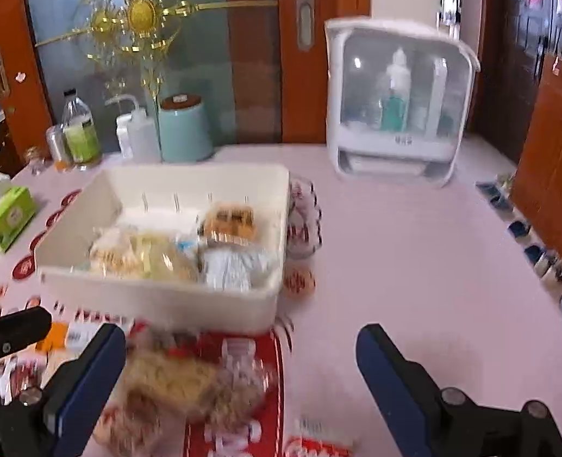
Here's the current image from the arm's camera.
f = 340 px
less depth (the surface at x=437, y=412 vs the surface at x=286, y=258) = surface at x=437, y=412
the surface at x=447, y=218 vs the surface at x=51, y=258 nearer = surface at x=51, y=258
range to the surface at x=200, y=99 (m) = 0.63
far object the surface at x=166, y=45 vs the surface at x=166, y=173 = surface at x=166, y=45
